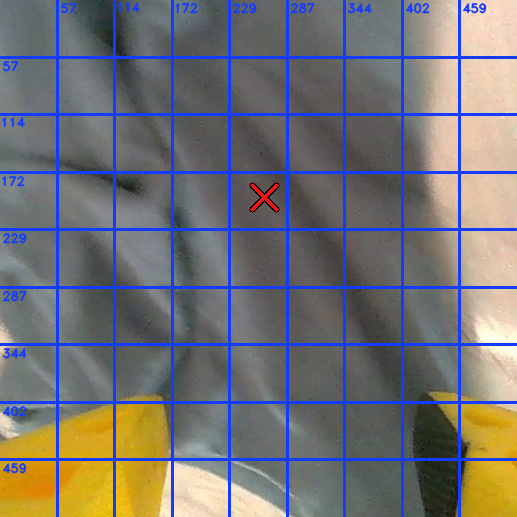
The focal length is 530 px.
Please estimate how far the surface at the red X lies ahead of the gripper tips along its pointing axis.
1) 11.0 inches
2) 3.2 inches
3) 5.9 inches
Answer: 2
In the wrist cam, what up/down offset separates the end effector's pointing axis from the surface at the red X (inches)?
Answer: Up: 0.3 inches
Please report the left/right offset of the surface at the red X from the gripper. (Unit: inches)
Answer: Left: 0.3 inches
